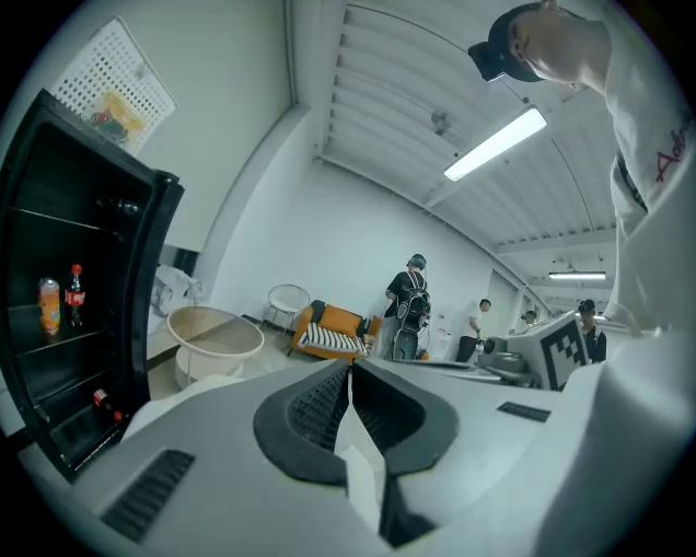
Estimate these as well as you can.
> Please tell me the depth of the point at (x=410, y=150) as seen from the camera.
~5.8 feet.
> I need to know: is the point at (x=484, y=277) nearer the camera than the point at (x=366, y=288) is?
No.
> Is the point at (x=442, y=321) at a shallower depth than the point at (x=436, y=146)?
No.
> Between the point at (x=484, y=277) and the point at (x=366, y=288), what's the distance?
~8.4 feet.
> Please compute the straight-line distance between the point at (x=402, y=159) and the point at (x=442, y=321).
~8.5 feet.
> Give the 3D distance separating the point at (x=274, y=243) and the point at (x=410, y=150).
~7.4 feet.
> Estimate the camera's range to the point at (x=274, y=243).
~7.2 feet.
